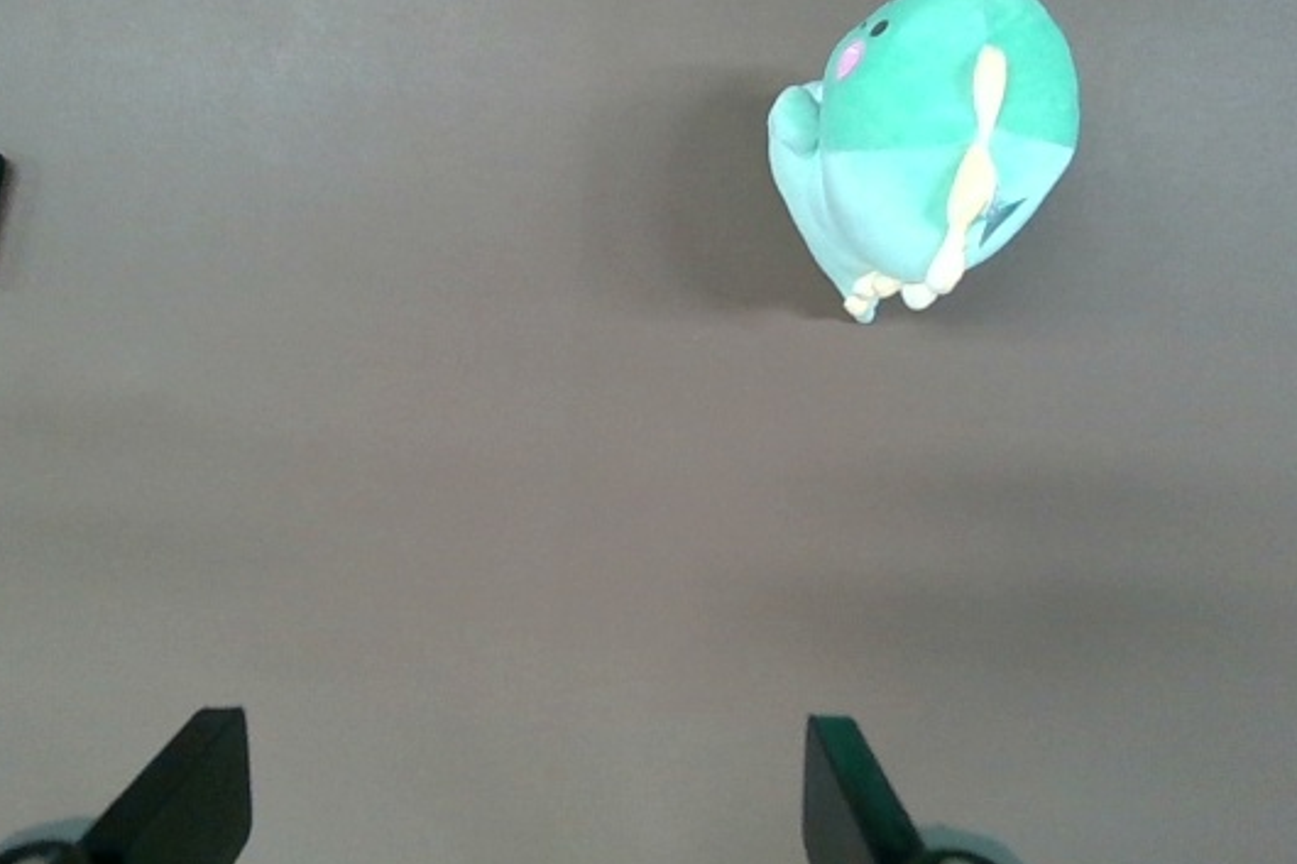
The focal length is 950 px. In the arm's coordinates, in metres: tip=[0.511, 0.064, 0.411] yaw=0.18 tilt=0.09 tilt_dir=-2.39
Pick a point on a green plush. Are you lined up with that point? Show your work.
Green plush: pixel (931, 138)
Where the gripper would land: (624, 379)
Gap right in the picture: about 0.127 m
Gap up in the picture: about 0.122 m
Picture right, in the arm's axes = (cos(yaw), sin(yaw)) = (cos(0.18), sin(0.18)) = (0.984, 0.179)
Picture up, in the arm's axes = (-sin(yaw), cos(yaw)) = (-0.179, 0.984)
Move = gap right * picture right + gap up * picture up = 0.127 * (0.984, 0.179) + 0.122 * (-0.179, 0.984) = (0.103, 0.143) m
New position = tip + move = (0.511, 0.064) + (0.103, 0.143) = (0.614, 0.207) m
Distance to move = sqrt(0.103^2 + 0.143^2) = 0.176 m
Lined up (within 0.02 m)? 0.176 >= 0.02, so no
